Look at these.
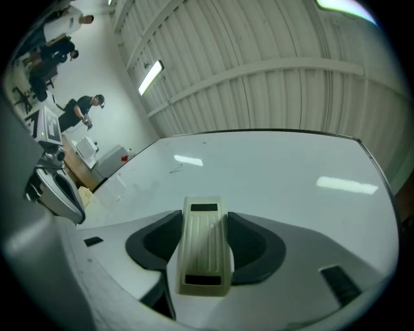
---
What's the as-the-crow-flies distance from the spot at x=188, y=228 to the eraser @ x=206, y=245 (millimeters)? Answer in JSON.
{"estimate_mm": 25}
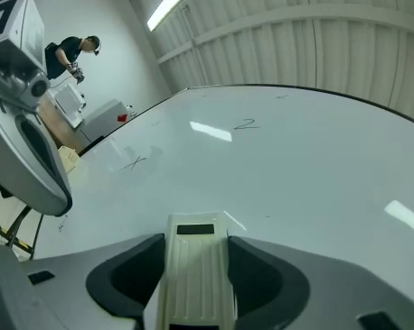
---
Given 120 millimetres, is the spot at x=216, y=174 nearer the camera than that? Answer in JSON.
{"estimate": false}
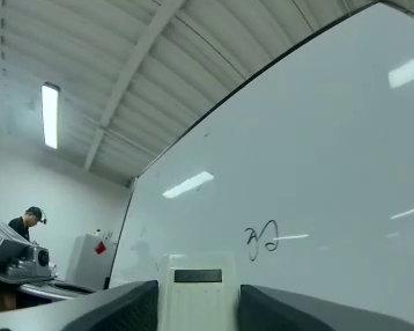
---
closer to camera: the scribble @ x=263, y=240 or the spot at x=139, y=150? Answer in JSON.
{"estimate": "scribble @ x=263, y=240"}
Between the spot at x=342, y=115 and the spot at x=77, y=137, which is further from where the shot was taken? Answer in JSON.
{"estimate": "spot at x=77, y=137"}
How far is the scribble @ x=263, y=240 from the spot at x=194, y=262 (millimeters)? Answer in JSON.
{"estimate_mm": 164}
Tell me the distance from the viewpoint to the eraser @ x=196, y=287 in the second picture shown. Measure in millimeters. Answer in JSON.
{"estimate_mm": 76}
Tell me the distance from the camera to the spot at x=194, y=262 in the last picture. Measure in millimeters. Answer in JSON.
{"estimate_mm": 97}
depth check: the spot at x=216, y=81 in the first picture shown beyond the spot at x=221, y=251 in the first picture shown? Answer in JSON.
{"estimate": true}
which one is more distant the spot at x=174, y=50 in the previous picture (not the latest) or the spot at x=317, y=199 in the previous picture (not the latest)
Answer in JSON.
{"estimate": "spot at x=174, y=50 in the previous picture (not the latest)"}
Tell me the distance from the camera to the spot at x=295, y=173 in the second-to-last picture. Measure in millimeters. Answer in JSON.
{"estimate_mm": 155}
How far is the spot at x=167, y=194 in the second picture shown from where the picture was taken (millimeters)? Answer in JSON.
{"estimate_mm": 190}
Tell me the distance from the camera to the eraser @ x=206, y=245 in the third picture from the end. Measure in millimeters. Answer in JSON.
{"estimate_mm": 80}
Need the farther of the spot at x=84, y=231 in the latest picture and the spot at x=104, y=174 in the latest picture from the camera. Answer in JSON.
{"estimate": "spot at x=104, y=174 in the latest picture"}
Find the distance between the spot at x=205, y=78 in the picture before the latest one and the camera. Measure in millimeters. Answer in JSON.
{"estimate_mm": 2224}
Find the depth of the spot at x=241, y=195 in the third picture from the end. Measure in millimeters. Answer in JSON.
{"estimate_mm": 164}
